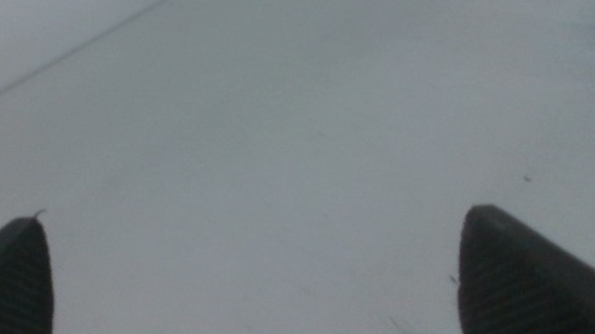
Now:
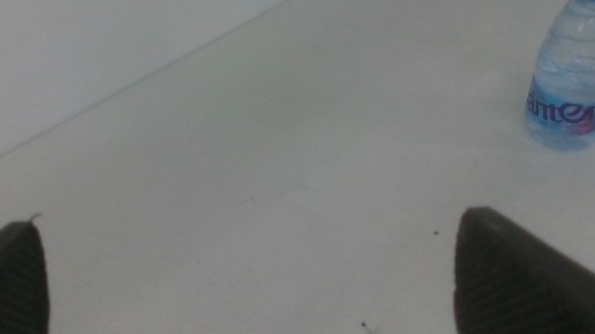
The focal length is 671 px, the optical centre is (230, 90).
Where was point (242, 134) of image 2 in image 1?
[303, 56]
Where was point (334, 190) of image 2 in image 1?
[410, 125]
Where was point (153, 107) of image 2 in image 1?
[201, 21]
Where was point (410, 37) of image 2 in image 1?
out of view
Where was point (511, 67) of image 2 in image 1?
out of view
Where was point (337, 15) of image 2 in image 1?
out of view
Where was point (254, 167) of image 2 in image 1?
[319, 94]
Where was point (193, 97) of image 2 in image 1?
[245, 11]
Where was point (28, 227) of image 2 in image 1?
on the gripper
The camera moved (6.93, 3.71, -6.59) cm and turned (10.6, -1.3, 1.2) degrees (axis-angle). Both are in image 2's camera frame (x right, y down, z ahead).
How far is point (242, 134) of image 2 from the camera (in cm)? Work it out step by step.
Match in image 1: (303, 56)
Lens distortion: small
With the camera's turn undone = (303, 56) rotated by (-10.6, 1.3, -1.2) degrees = (320, 179)
Shift in x = 320 − 242 = 78 px
Pixels from centre = 320 − 230 = 90 px
Depth = (focal length × move right − pixels from centre × move ahead) / shift = (671 × 6.93 − 90 × (-6.59)) / 78 = (4650.03 − (-593.1)) / 78 = 5243.13 / 78 = 67.2 cm
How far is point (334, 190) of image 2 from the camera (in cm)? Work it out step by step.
Match in image 1: (410, 125)
Lens distortion: small
With the camera's turn undone = (410, 125) rotated by (-10.6, 1.3, -1.2) degrees = (434, 249)
Shift in x = 434 − 334 = 100 px
Pixels from centre = 434 − 230 = 204 px
Depth = (focal length × move right − pixels from centre × move ahead) / shift = (671 × 6.93 − 204 × (-6.59)) / 100 = (4650.03 − (-1344.36)) / 100 = 5994.39 / 100 = 59.9 cm
